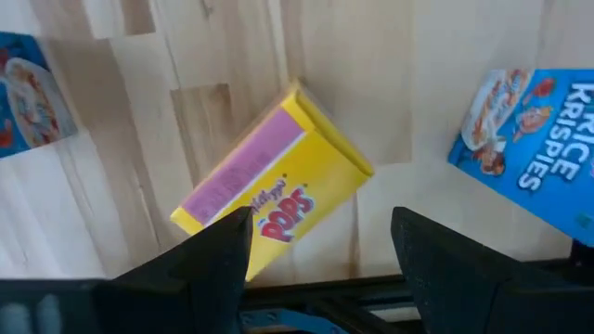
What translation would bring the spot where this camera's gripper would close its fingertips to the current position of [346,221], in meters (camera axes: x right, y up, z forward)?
(0.030, -0.024, 0.145)

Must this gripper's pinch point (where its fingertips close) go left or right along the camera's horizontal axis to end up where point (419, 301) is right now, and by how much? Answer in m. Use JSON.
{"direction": "right", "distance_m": 0.025}

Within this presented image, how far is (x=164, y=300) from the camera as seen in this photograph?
48 mm

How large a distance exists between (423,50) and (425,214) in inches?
5.16

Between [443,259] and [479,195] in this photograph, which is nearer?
[443,259]

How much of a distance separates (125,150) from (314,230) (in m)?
0.164

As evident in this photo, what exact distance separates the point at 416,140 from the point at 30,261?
34.3 centimetres

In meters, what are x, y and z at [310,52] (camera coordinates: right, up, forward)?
(0.008, 0.084, 0.214)

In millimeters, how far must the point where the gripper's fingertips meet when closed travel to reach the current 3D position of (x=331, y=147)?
27

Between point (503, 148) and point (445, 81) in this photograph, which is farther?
point (445, 81)

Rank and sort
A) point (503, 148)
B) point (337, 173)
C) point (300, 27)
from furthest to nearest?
point (300, 27) → point (503, 148) → point (337, 173)

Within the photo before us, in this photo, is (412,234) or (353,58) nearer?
(412,234)

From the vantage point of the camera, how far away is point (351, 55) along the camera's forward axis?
21.5 cm

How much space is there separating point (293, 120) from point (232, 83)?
130mm

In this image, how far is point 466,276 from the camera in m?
0.067

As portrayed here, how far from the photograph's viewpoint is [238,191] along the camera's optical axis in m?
0.114

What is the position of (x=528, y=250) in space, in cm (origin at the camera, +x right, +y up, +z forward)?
(20.6, -7.2, 26.6)

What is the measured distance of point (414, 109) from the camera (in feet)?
0.746

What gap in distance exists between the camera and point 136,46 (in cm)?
21.0

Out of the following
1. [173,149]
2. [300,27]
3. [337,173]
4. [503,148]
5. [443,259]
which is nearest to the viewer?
[443,259]

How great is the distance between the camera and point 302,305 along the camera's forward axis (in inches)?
10.21

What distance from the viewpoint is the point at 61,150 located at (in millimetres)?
231

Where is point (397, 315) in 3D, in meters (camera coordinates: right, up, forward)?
(0.089, -0.131, 0.268)

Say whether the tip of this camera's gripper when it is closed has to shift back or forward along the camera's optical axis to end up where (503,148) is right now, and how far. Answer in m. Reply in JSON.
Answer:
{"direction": "forward", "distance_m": 0.070}

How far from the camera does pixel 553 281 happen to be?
60mm

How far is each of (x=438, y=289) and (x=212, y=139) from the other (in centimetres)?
19.3

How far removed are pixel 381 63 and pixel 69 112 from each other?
235mm
